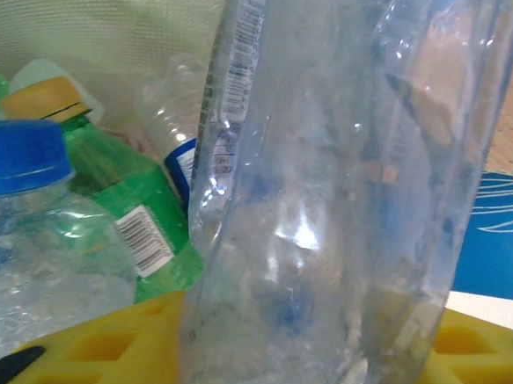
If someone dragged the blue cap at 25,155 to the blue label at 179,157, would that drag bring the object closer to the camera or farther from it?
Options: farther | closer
farther
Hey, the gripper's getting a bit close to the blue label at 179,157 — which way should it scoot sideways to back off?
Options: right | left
right
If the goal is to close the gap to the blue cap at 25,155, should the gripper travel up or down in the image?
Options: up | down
up
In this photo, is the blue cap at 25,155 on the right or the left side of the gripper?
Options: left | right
left
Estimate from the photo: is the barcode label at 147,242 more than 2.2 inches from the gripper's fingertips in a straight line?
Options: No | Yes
Yes
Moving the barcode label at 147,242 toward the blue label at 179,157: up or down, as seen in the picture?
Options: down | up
up
